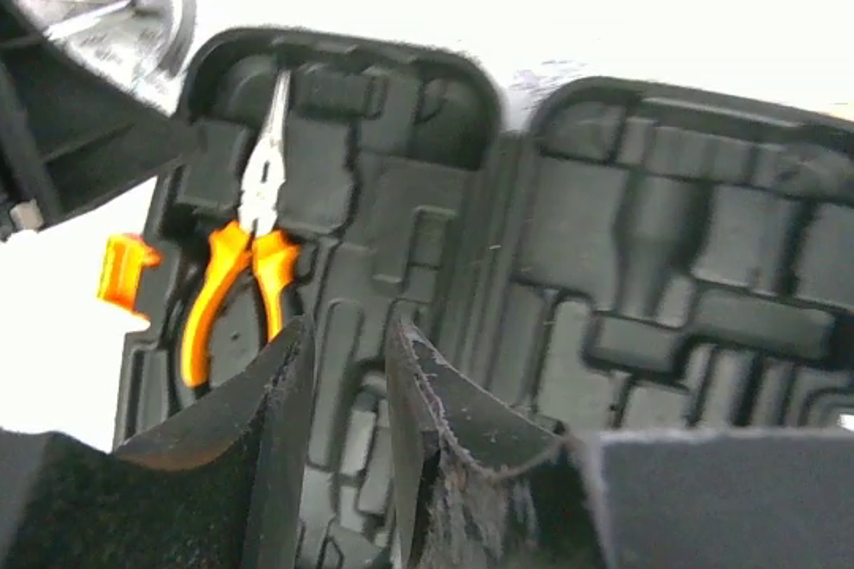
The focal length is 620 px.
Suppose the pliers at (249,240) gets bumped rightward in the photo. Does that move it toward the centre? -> yes
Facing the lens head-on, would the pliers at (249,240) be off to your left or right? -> right
